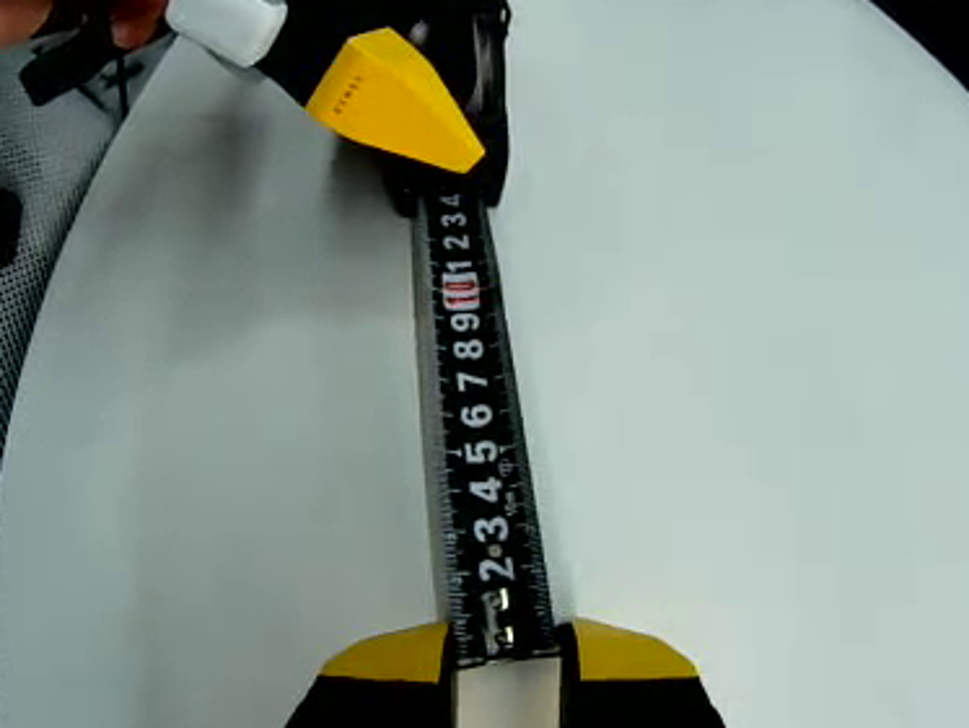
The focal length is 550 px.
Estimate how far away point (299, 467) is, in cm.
14.6
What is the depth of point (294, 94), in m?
0.14
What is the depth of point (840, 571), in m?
0.12
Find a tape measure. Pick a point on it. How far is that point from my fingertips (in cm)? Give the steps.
Where the fingertips would meet: pixel (526, 600), depth ≈ 12.5 cm
Tape measure: pixel (498, 610), depth ≈ 10.6 cm
Ahead = object depth - fingertip depth = 10.6 - 12.5 = -1.9 cm
Right of the fingertips ≈ -0.6 cm
Down from the fingertips ≈ -0.7 cm
Distance = √(ahead² + right² + down²) = √((-1.9)² + (-0.6)² + (-0.7)²) = 2.1 cm
